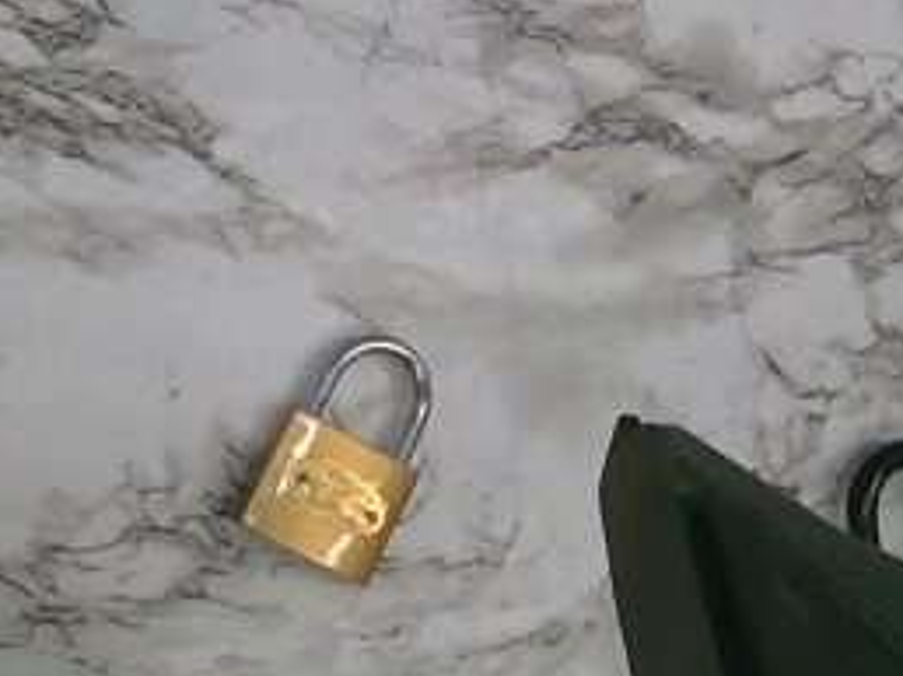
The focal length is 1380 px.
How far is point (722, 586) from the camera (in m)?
0.11
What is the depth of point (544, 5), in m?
0.36
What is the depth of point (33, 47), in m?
0.32
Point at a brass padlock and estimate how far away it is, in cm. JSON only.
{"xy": [330, 492], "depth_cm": 32.7}
